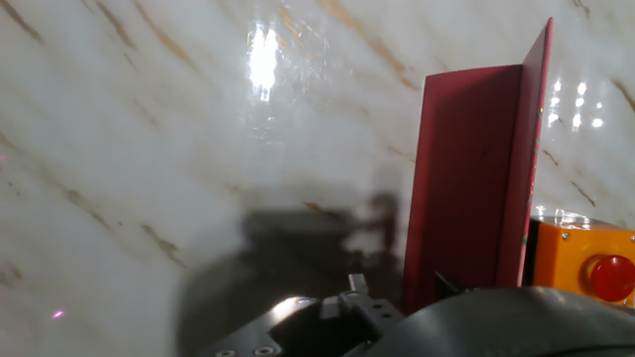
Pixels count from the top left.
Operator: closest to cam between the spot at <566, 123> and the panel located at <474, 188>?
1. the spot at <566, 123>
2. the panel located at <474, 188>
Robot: 2
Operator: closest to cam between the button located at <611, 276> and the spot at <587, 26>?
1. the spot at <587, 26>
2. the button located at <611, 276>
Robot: 2
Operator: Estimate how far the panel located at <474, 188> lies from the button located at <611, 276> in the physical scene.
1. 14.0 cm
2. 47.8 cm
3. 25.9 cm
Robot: 1
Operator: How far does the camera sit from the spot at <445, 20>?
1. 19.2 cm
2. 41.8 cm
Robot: 2
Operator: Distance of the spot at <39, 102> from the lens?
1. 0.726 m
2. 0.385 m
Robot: 2
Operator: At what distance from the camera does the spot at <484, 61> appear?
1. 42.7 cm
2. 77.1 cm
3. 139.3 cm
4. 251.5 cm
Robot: 1
